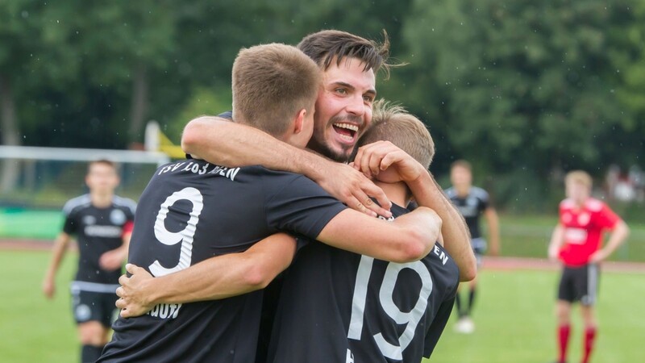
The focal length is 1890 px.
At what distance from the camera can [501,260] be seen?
50.0m

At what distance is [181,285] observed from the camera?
6.03 meters

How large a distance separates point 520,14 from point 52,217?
3089 cm

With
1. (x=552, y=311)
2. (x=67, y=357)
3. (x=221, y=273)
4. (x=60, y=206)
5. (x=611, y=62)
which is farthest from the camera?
(x=611, y=62)

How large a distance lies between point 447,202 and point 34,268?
110 feet

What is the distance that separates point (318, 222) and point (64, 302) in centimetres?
2512

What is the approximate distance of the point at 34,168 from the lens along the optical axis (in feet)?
176

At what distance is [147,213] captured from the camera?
21.0 feet

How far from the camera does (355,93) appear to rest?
289 inches

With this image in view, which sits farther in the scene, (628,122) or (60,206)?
(628,122)

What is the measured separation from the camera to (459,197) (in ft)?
89.8

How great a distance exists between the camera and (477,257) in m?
26.2

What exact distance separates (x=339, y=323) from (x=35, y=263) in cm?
3652

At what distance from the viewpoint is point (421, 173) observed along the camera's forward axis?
6.52 m

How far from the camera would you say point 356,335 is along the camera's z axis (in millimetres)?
6109

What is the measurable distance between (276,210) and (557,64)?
71445mm

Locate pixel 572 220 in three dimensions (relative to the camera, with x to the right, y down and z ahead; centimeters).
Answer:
(306, 48, 2308)

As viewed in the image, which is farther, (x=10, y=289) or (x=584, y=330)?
(x=10, y=289)

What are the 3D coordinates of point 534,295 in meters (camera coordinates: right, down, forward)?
(3.96, 2.13, 35.16)

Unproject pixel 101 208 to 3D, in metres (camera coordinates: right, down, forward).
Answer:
(-2.21, 0.27, 18.81)

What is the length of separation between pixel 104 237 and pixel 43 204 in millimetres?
34161

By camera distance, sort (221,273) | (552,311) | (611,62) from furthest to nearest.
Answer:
1. (611,62)
2. (552,311)
3. (221,273)

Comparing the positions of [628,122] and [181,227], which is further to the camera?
[628,122]
